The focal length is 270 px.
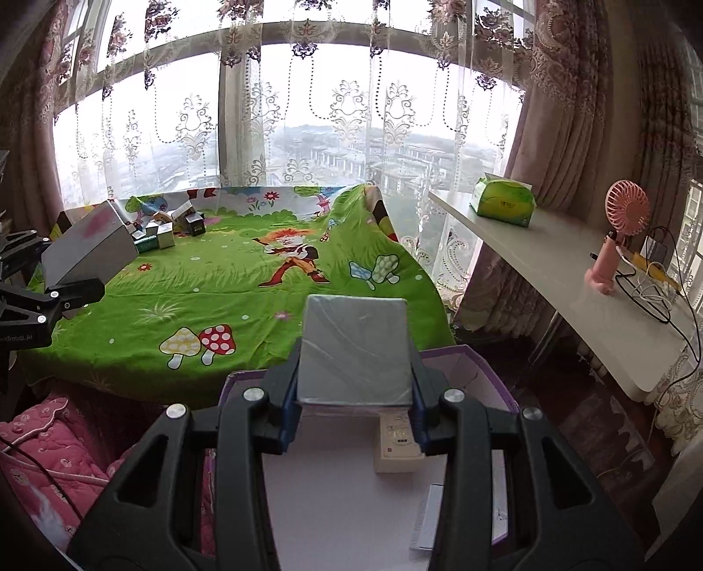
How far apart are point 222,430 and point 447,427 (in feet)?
0.211

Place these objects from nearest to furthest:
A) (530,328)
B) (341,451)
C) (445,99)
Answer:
(341,451)
(445,99)
(530,328)

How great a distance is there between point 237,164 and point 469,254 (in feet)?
2.972

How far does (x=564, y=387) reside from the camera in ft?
3.229

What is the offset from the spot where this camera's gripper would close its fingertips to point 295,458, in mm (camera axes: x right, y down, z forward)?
(-78, 199, 150)

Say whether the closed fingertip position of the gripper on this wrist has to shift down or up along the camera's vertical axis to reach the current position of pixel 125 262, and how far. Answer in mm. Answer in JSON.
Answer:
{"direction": "up", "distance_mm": 45}

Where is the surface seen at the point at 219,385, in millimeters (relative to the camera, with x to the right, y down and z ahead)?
(-163, 135, 275)

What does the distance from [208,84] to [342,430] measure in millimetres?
940

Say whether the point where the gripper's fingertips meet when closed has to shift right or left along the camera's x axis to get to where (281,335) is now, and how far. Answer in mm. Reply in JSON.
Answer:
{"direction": "left", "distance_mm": 97}

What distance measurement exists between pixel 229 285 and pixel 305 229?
0.280m

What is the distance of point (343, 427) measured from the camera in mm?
328

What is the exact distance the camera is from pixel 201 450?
61mm

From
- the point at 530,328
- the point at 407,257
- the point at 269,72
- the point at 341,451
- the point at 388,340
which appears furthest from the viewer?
the point at 530,328

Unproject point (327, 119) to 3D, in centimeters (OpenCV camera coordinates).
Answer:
(-8.2, -45.1, 70.3)

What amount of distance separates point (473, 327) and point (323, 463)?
95.0 cm

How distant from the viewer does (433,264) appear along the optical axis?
1005mm

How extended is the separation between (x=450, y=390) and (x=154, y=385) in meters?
0.349

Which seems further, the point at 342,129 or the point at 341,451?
the point at 342,129

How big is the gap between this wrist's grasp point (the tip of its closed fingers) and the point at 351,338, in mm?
35

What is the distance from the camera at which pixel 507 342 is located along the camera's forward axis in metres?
1.091

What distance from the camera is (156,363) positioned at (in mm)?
263

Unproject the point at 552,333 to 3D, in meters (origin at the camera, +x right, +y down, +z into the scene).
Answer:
(0.553, 0.169, 0.603)

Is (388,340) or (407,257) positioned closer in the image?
(388,340)

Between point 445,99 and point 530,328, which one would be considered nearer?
point 445,99

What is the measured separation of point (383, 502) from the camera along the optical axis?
0.780 feet

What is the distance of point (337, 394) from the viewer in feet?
0.276

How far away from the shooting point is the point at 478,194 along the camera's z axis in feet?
1.768
